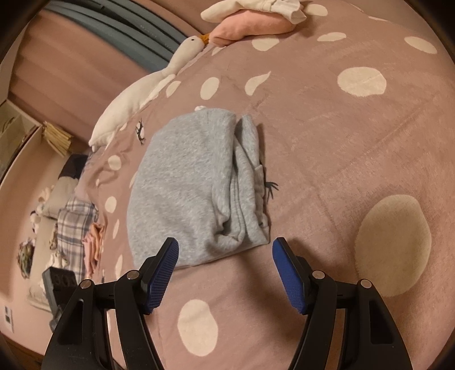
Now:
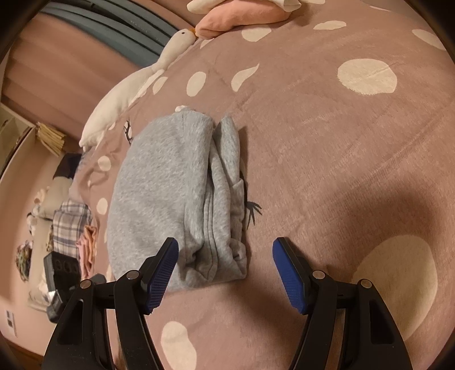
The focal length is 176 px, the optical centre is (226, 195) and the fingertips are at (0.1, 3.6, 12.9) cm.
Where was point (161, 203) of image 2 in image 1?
[187, 186]
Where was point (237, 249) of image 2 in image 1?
[261, 218]
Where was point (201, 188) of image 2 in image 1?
[228, 169]
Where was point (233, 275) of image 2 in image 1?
[259, 240]
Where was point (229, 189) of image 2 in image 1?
[252, 170]
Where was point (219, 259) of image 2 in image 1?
[247, 225]
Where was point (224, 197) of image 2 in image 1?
[249, 175]
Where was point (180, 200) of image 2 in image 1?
[206, 183]
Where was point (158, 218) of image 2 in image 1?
[185, 198]
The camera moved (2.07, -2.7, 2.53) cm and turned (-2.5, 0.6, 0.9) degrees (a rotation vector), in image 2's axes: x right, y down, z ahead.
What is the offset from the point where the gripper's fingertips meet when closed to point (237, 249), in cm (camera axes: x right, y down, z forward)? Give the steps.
Match in image 1: (261, 218)
Lens distortion: small
With the camera's turn undone = (261, 218) rotated by (2.5, -0.6, -0.9) degrees = (259, 210)
Disparity in y = 210 - 249 = -39 px
Pixels from centre = 210 - 195 = 15 px
Depth = (focal length * move down - pixels from centre * move ahead) / disparity = (176 * (-2.7) - 15 * 2.53) / (-39) = (-475.2 - 37.95) / (-39) = -513.15 / (-39) = 13.2 cm
Right of the camera: about 0.8 cm
Down from the camera: about 4.2 cm
From the fingertips = (right, down, depth) - fingertips = (0.8, 4.2, 13.2) - (0.1, 3.6, 12.9) = (0.7, 0.6, 0.3) cm
Between the fingers? yes
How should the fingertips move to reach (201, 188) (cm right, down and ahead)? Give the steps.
Match in image 1: (228, 169)
Lens distortion: small
With the camera's turn undone = (228, 169) rotated by (2.5, -0.6, -0.9) degrees = (226, 161)
Disparity in y = 161 - 188 = -27 px
Pixels from centre = 161 - 195 = -34 px
Depth = (focal length * move down - pixels from centre * move ahead) / disparity = (176 * (-2.7) - (-34) * 2.53) / (-27) = (-475.2 - (-86.02)) / (-27) = -389.18 / (-27) = 14.4 cm
Right of the camera = (x - centre x) * depth / focal length = (201 - 226) * 14.4 / 176 = -2.0 cm
Down from the camera = (y - centre y) * depth / focal length = (188 - 195) * 14.4 / 176 = -0.6 cm
From the fingertips = (right, down, depth) - fingertips = (-2.0, -0.6, 14.4) - (0.1, 3.6, 12.9) = (-2.1, -4.2, 1.5) cm
Between the fingers? no
